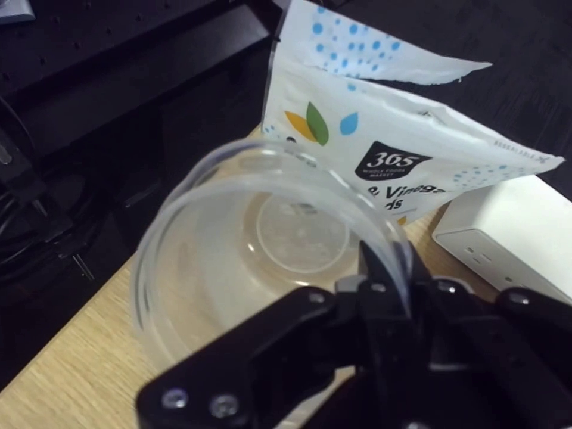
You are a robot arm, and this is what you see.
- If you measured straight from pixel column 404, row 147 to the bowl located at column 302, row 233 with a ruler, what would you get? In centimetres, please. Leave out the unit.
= 7.0
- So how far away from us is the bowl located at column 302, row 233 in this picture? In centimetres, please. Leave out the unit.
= 20.5
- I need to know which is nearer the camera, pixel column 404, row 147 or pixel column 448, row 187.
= pixel column 404, row 147
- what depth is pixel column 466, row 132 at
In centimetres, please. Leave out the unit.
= 21.6
